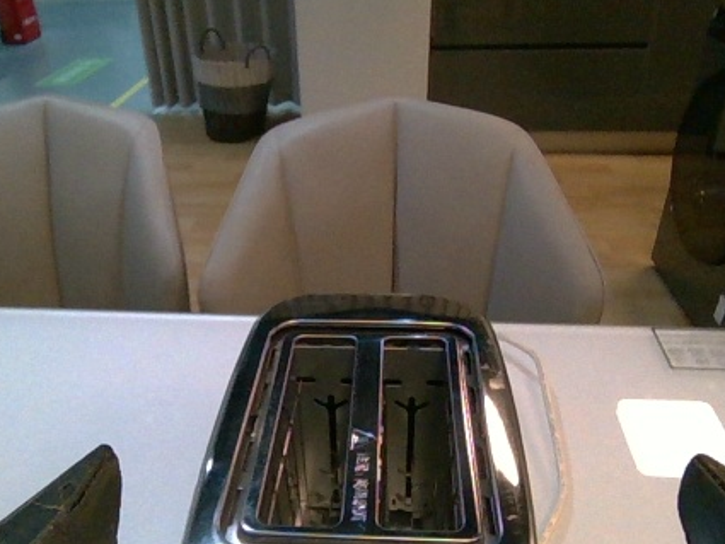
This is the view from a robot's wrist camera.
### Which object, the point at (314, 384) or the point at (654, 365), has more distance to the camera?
The point at (654, 365)

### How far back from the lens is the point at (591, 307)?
About 834 mm

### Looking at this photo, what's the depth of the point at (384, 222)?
About 944 mm

